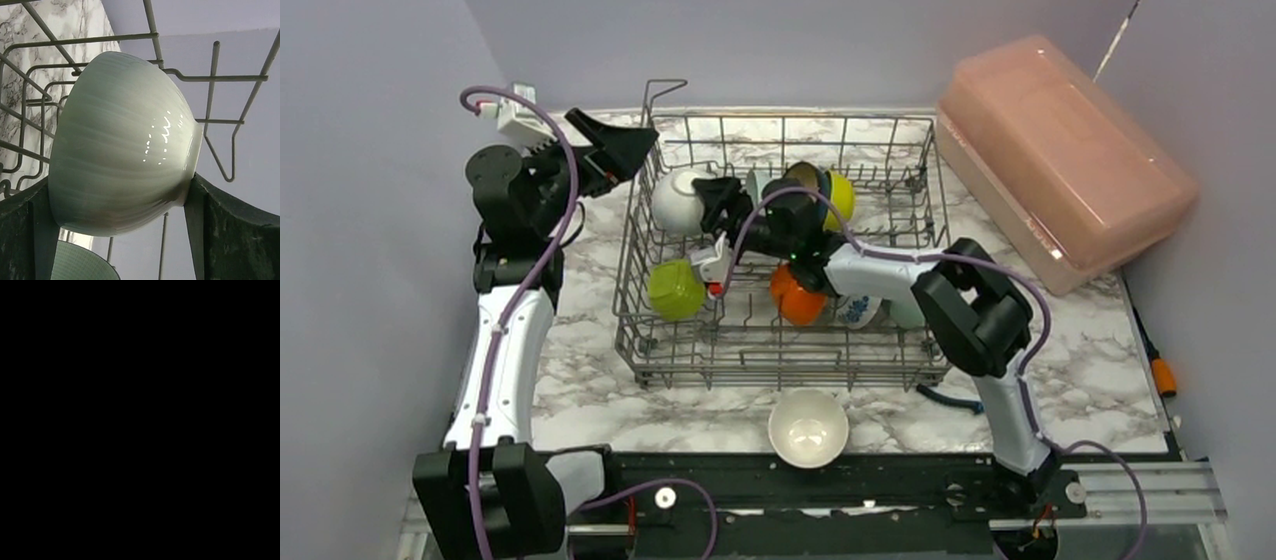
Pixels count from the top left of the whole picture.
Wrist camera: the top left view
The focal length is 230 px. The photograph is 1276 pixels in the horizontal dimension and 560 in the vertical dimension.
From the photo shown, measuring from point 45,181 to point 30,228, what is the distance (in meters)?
0.030

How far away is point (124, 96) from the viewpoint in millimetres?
103

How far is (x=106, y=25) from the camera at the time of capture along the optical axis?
1.655 ft

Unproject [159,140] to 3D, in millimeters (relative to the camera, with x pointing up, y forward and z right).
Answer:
(0, 107, 9)

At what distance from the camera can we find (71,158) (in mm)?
99

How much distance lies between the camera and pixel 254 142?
1.624 feet

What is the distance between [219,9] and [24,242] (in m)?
0.594

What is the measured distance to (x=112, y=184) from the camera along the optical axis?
10.1 cm

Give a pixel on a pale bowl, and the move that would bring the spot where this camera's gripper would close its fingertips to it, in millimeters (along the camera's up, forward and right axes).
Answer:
(122, 140), offset (20, -49, 1)

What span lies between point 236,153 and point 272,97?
15.5 cm

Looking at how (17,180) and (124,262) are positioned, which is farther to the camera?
(124,262)

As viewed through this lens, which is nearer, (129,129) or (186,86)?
(129,129)

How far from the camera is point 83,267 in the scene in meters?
0.209

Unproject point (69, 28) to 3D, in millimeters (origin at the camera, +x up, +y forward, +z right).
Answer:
(173, 351, -110)

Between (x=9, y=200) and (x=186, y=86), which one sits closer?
(x=9, y=200)

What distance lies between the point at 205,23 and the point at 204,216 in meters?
0.581

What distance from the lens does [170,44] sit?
608mm

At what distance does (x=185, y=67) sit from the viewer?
580 mm
